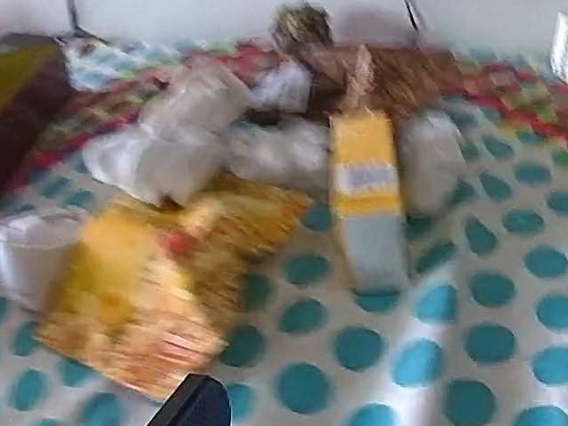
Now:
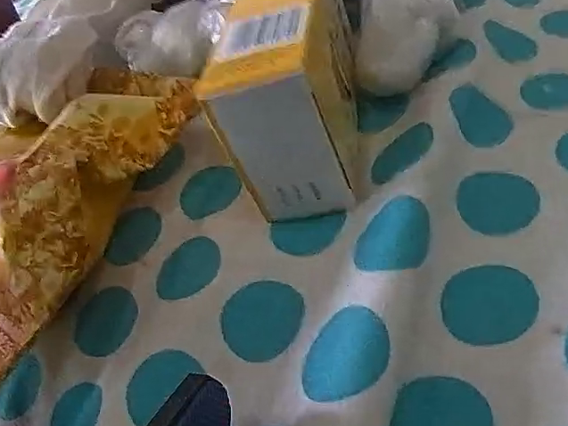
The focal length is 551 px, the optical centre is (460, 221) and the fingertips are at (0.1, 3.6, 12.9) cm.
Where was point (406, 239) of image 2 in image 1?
[446, 306]
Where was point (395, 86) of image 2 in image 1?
[428, 213]
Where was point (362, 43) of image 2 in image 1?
[411, 186]
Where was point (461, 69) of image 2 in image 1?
[467, 204]
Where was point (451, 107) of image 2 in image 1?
[463, 230]
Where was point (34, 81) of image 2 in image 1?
[184, 178]
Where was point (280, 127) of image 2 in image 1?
[376, 238]
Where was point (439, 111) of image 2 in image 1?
[456, 232]
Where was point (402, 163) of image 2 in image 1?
[435, 262]
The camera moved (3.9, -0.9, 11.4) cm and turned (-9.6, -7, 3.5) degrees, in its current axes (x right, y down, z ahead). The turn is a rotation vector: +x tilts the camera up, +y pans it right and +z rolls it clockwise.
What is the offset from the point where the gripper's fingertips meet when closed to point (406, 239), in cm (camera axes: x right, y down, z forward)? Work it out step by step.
In image 1: (446, 306)
Lens distortion: small
Without the rotation = (446, 306) rotated by (9.6, 7, -3.5) degrees = (516, 212)
Parallax in x = 516 - 406 = 110 px
Pixels from centre = 516 - 460 = 56 px
Depth = (focal length * move right - pixels from centre * move ahead) / parallax = (551 * 3.9 - 56 * 11.4) / 110 = (2148.9 - 638.4) / 110 = 1510.5 / 110 = 13.7 cm
Right of the camera = (x - centre x) * depth / focal length = (406 - 460) * 13.7 / 551 = -1.3 cm
Down from the camera = (y - centre y) * depth / focal length = (239 - 221) * 13.7 / 551 = 0.4 cm
Offset = (right, down, depth) - fingertips = (-1.3, 0.4, 13.7) - (0.1, 3.6, 12.9) = (-1.4, -3.2, 0.8) cm
Between the fingers? no
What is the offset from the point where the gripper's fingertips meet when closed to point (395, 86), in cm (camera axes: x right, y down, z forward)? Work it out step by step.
In image 1: (428, 213)
Lens distortion: small
Without the rotation = (428, 213) rotated by (9.6, 7, -3.5) degrees = (492, 119)
Parallax in x = 492 - 395 = 97 px
Pixels from centre = 492 - 460 = 32 px
Depth = (focal length * move right - pixels from centre * move ahead) / parallax = (551 * 3.9 - 32 * 11.4) / 97 = (2148.9 - 364.8) / 97 = 1784.1 / 97 = 18.4 cm
Right of the camera: about -2.2 cm
Down from the camera: about -4.7 cm
Offset = (right, down, depth) - fingertips = (-2.2, -4.7, 18.4) - (0.1, 3.6, 12.9) = (-2.3, -8.3, 5.5) cm
Between the fingers? no
